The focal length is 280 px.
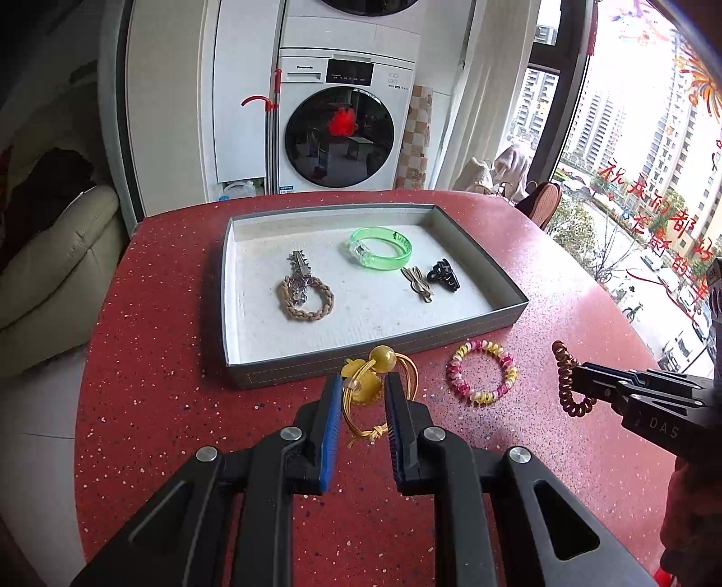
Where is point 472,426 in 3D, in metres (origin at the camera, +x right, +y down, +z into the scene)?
(0.087, 0.094, 0.198)

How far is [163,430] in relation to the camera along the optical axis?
0.158 m

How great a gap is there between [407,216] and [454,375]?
0.825 ft

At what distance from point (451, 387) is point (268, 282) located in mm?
203

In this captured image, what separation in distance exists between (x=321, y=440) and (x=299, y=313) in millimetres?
180

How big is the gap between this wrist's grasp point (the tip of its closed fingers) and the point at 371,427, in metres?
0.080

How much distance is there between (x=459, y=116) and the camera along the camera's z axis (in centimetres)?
101.4

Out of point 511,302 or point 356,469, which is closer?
point 356,469

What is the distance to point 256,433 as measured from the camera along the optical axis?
17.4cm

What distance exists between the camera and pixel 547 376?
240mm

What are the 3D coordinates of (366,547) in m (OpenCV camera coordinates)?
(0.002, 0.151, 0.129)

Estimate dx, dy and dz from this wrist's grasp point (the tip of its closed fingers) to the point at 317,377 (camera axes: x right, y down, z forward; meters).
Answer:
(-0.037, 0.019, 0.083)

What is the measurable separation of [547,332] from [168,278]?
1.493 feet

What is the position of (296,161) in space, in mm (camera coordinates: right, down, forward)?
(-298, -647, 1076)

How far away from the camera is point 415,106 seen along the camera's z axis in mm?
1083

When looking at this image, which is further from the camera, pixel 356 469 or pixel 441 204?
pixel 441 204

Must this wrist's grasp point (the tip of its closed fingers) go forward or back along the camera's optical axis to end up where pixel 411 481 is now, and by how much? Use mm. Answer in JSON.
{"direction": "back", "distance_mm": 68}

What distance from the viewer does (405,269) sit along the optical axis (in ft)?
1.032

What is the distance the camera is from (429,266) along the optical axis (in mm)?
328

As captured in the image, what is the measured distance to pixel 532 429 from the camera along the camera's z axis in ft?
0.648

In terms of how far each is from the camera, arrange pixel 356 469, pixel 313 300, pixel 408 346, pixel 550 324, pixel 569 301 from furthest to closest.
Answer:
1. pixel 569 301
2. pixel 550 324
3. pixel 313 300
4. pixel 408 346
5. pixel 356 469

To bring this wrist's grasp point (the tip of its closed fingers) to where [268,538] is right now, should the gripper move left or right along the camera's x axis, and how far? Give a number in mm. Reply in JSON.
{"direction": "left", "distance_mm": 19}

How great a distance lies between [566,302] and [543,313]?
0.241 ft

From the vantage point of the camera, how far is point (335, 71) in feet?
2.677

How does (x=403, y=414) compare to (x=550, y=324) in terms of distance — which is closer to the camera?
(x=403, y=414)

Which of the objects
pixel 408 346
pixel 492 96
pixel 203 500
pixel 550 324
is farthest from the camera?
pixel 492 96

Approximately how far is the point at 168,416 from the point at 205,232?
0.261 metres
